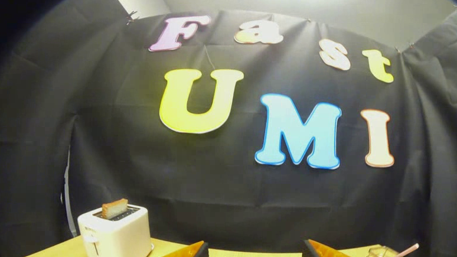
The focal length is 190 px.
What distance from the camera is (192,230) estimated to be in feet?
1.854

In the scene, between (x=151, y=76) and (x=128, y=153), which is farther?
(x=151, y=76)

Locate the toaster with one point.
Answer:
(116,238)

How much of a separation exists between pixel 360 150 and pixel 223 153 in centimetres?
53.2

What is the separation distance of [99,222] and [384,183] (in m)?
0.988

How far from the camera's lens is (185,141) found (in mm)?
653

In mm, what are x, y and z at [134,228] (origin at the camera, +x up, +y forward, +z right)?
(-247, 361, -236)

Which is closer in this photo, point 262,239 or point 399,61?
point 262,239

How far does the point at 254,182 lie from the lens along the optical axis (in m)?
0.604

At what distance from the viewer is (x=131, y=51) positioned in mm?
818

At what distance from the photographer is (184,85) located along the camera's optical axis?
2.367ft

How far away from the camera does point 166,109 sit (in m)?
0.690

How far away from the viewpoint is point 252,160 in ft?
2.053

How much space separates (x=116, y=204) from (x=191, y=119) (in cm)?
39.7

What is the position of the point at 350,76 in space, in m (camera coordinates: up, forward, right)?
(0.312, 0.745, 0.542)

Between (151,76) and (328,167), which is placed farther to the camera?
(151,76)

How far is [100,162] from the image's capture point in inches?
25.68

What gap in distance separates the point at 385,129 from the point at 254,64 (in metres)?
0.657
